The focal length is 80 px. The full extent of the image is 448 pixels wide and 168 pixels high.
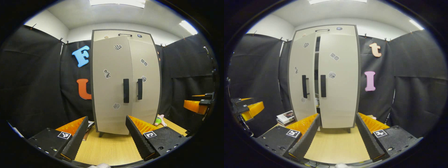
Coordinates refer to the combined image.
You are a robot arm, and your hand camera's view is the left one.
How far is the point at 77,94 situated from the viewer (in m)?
0.889

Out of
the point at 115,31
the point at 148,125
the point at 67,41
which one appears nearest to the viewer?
the point at 148,125

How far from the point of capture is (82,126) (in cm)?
9.6

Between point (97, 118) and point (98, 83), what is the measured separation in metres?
0.259

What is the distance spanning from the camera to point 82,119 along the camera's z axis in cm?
11.7

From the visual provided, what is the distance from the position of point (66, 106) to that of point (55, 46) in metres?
0.942

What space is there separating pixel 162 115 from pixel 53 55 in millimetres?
1571

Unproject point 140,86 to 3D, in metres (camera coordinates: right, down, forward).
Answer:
(0.166, 0.017, 0.406)

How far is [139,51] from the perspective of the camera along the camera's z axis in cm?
41.3

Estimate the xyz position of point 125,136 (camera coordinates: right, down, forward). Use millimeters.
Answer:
(119, 515, 483)

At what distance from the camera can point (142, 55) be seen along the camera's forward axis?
1.366 feet

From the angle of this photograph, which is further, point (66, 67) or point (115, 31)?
point (66, 67)

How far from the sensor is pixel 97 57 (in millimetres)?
416

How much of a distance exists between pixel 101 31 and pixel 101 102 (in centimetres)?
59.0

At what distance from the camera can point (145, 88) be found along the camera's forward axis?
1.416 ft

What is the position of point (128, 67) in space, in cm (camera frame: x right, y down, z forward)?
(8.9, -9.6, 37.5)

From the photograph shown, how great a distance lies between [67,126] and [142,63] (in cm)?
47.8

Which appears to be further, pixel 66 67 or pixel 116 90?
pixel 66 67

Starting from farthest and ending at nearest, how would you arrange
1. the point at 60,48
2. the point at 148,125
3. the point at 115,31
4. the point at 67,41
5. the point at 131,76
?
1. the point at 67,41
2. the point at 60,48
3. the point at 115,31
4. the point at 131,76
5. the point at 148,125

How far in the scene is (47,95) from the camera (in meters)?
0.572

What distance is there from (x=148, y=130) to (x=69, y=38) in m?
1.462

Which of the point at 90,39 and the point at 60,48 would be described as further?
the point at 90,39

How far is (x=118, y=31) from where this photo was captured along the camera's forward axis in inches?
17.59
